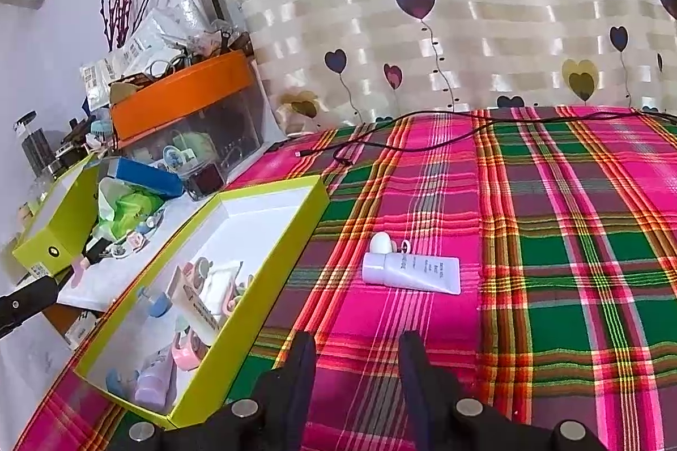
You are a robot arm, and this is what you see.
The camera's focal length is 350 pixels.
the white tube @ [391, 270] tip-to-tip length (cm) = 7.0
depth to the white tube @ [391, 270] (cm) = 23.8
